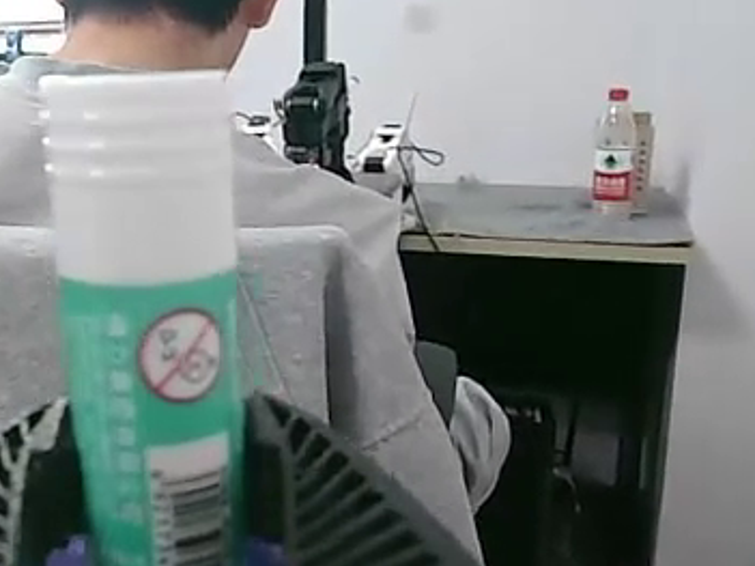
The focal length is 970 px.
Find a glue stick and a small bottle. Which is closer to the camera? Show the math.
Glue stick: pixel (140, 145), depth ≈ 11.2 cm
Small bottle: pixel (614, 166), depth ≈ 165.5 cm
Depths: 11.2 < 165.5
Closer to the camera: glue stick
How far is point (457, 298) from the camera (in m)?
1.710
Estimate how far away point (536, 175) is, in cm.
183.3
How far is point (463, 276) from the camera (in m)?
1.700
